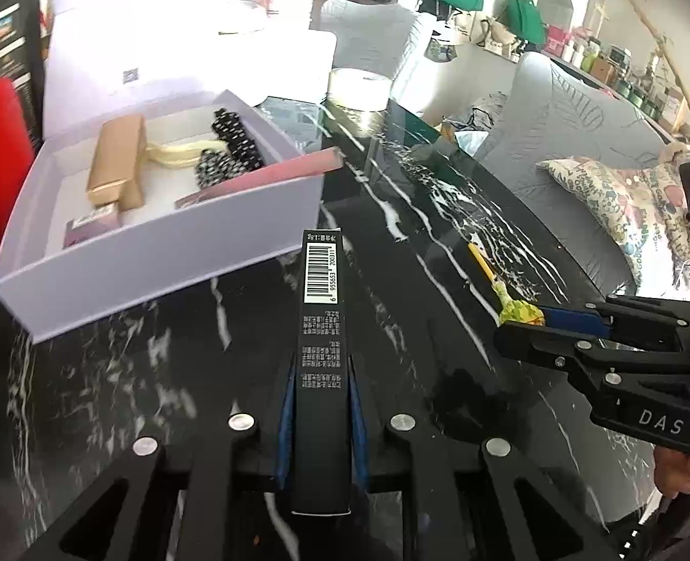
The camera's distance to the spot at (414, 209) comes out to 28 cm.
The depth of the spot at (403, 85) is 56 cm.
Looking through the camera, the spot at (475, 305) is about 22 cm away.
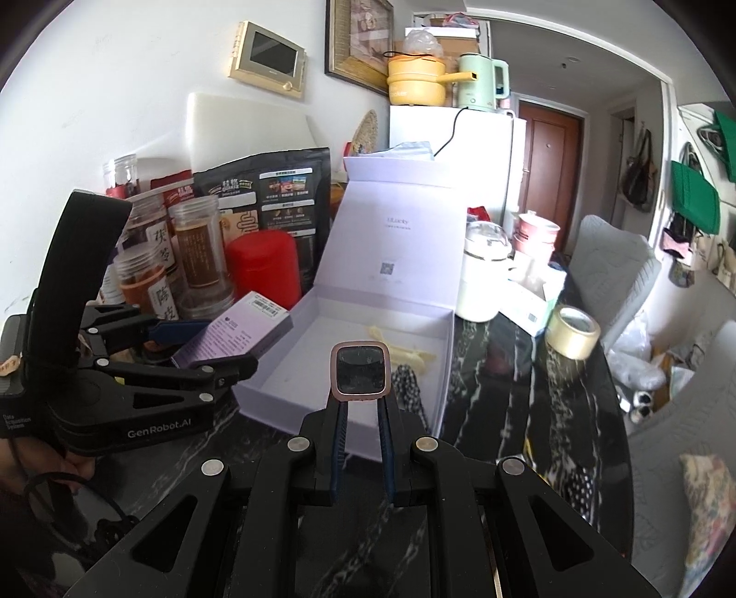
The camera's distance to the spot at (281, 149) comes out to 55 cm.
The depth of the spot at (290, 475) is 6 cm.
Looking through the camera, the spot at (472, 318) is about 46 cm away.
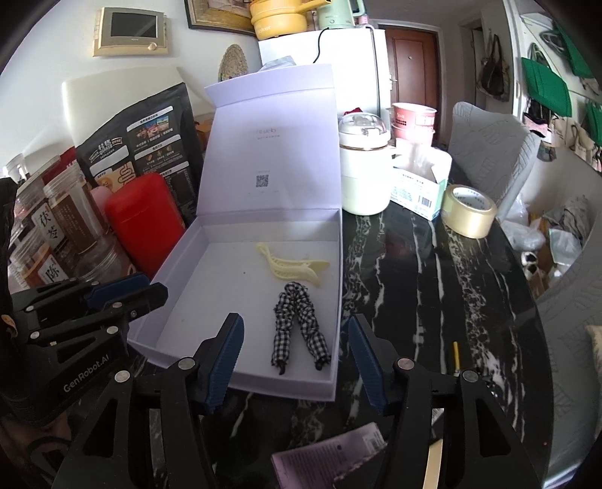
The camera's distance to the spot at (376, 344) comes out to 8 cm.
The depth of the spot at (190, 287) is 30 cm.
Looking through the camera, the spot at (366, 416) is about 16 cm away.
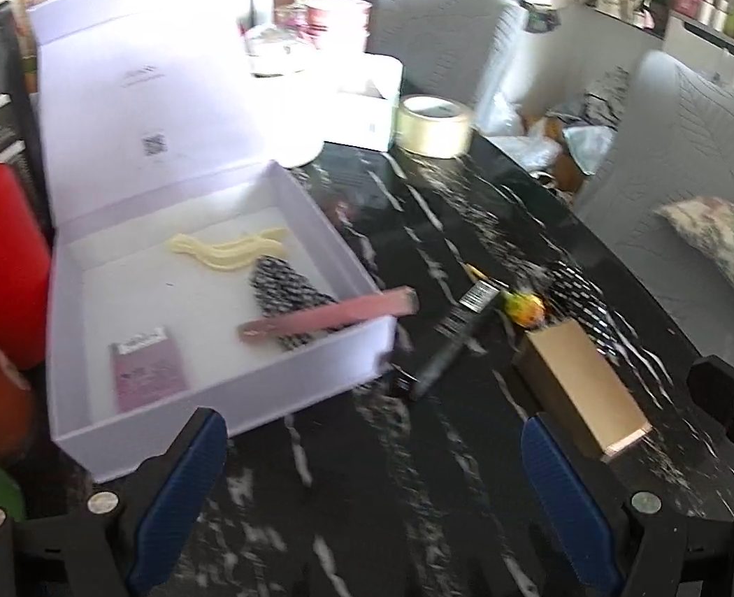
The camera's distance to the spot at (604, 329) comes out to 33 cm.
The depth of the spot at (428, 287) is 36 cm.
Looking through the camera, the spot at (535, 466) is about 10 cm away.
